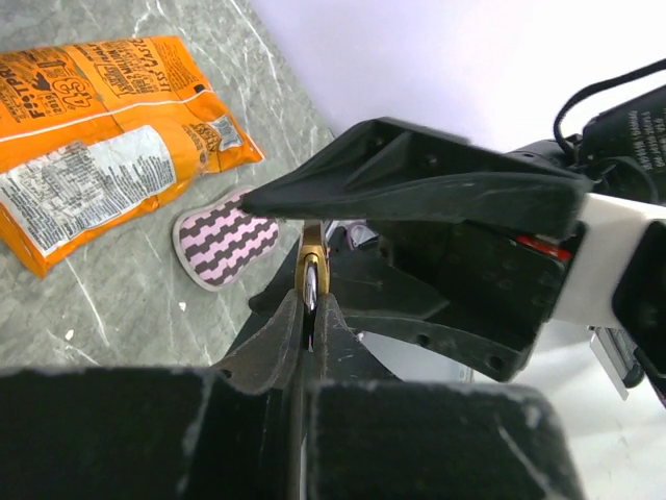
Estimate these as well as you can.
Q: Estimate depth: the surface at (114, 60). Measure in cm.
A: 38 centimetres.
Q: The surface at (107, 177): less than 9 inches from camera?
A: No.
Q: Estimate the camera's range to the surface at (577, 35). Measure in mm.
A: 546 millimetres.
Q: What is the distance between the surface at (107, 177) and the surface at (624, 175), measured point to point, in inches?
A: 15 inches.
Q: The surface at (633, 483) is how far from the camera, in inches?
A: 52 inches.
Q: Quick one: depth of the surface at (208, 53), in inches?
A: 21 inches.
